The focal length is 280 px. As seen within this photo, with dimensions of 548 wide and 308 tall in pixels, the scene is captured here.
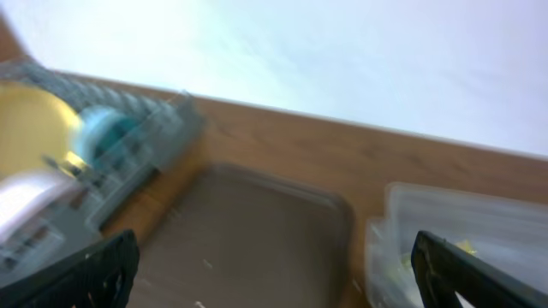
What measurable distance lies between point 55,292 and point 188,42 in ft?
2.17

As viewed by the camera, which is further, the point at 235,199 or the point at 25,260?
the point at 235,199

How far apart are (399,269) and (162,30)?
664 millimetres

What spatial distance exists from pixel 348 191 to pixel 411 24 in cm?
30.7

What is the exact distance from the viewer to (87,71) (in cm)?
81.4

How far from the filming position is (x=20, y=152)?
452 mm

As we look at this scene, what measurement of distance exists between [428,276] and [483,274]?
2.3 cm

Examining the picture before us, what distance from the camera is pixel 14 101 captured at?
0.44 metres

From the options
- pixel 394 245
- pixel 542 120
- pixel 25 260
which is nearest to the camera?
pixel 394 245

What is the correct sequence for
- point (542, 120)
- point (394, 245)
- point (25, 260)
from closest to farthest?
point (394, 245)
point (25, 260)
point (542, 120)

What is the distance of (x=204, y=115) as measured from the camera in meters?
0.67

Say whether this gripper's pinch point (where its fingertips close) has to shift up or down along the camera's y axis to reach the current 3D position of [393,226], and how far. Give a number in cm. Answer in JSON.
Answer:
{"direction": "down", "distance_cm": 5.2}

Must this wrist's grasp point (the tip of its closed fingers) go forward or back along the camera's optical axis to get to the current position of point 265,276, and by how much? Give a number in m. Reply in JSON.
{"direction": "forward", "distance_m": 0.288}

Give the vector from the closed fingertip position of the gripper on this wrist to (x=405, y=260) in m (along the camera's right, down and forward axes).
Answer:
(0.179, 0.109, 0.274)

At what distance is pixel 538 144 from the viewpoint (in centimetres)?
53.2

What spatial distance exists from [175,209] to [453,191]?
1.585 ft

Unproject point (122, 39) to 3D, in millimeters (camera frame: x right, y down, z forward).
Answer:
(-376, -286, 698)

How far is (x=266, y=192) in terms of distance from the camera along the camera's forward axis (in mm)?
490

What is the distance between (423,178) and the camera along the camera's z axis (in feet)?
1.68

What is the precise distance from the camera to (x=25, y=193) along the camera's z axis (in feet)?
1.13

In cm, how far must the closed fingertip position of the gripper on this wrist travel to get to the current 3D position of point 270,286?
31.5

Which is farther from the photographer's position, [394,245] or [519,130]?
[519,130]

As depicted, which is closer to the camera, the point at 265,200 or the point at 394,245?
the point at 394,245

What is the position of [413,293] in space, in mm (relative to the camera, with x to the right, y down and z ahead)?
(176, 174, 341)

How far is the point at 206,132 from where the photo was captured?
2.038 feet

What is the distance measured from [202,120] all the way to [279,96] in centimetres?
19.0

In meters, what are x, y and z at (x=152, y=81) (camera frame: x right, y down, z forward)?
(-0.323, -0.194, 0.755)
